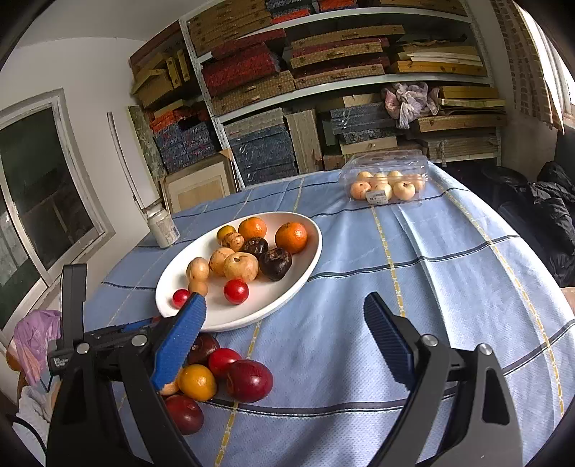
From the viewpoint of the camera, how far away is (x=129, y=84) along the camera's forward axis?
114.1 centimetres

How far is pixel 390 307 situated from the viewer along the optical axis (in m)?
0.199

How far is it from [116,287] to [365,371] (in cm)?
52.0

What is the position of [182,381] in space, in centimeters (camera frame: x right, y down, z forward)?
(-9.4, 13.3, 15.5)

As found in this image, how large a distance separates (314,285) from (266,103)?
1220 mm

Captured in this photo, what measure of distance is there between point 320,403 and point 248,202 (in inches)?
20.29

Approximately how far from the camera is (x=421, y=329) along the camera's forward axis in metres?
0.164

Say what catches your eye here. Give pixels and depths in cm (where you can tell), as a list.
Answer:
- plate (288, 288)
- yellow fruit (196, 383): 15.4 cm
- small tomato (223, 361): 17.4 cm
- plum (248, 381): 14.5 cm
- dark fruit (202, 349): 19.7 cm

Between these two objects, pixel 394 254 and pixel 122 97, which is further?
pixel 122 97

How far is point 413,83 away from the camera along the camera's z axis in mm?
898

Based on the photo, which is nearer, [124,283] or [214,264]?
[214,264]

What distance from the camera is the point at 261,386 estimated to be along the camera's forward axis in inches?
5.73

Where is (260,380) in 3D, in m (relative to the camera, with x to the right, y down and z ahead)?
(-0.019, 0.114, 0.148)

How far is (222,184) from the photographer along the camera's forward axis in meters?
1.361

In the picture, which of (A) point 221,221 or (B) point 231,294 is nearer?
(B) point 231,294

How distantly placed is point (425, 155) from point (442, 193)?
0.976 metres

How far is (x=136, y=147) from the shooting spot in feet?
4.209

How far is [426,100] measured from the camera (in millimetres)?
860
